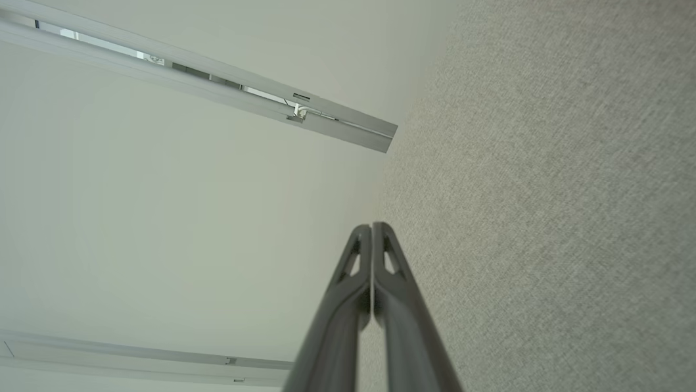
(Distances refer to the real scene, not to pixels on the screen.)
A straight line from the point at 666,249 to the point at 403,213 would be 0.221 m long.
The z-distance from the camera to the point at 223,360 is 1.203 m.
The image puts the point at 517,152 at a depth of 0.200 m.
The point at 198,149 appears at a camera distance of 0.753 m.
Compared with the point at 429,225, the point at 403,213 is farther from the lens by 0.055 m.
